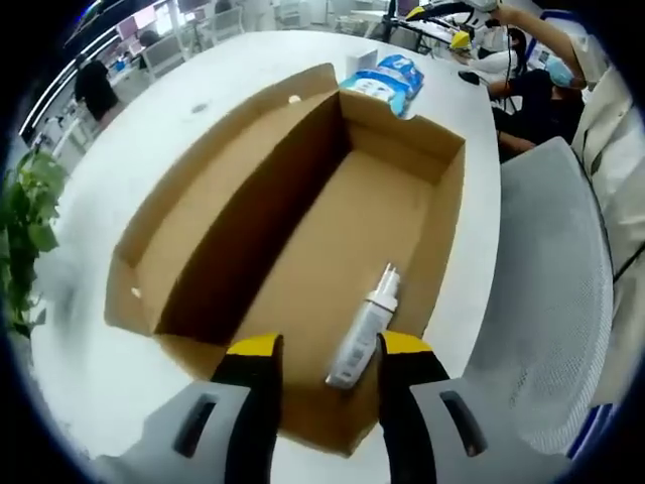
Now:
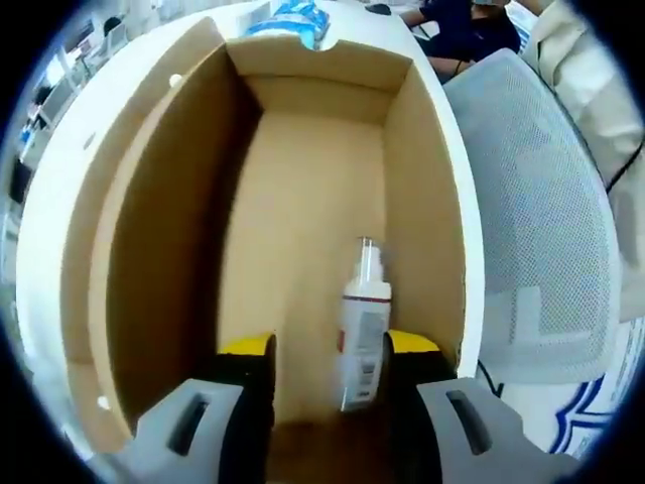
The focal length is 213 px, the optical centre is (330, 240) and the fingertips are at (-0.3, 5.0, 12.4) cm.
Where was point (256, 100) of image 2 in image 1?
[350, 137]
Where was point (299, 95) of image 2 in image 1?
[381, 145]
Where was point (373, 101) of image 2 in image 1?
[433, 166]
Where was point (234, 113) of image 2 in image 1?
[331, 141]
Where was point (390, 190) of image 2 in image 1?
[423, 236]
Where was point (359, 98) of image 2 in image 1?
[423, 161]
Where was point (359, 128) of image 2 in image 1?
[418, 183]
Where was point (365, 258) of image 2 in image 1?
[387, 277]
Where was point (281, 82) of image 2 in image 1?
[371, 132]
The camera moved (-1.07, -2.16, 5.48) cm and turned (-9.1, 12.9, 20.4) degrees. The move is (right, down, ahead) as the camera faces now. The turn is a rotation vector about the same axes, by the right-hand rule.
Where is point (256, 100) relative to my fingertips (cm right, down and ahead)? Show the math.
In image 1: (350, 137)
Lens distortion: too large to triangulate
Estimated depth ≈ 16.7 cm
Right of the camera ≈ -7.3 cm
Down from the camera ≈ -13.7 cm
Offset = (right, down, depth) − fingertips = (-7.3, -13.7, 16.7) − (-0.3, 5.0, 12.4) = (-7.0, -18.7, 4.3) cm
Between the fingers? no
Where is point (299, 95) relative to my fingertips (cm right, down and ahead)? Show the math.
In image 1: (381, 145)
Lens distortion: too large to triangulate
Estimated depth ≈ 16.4 cm
Right of the camera ≈ -2.9 cm
Down from the camera ≈ -13.5 cm
Offset = (right, down, depth) − fingertips = (-2.9, -13.5, 16.4) − (-0.3, 5.0, 12.4) = (-2.6, -18.5, 4.0) cm
Between the fingers? no
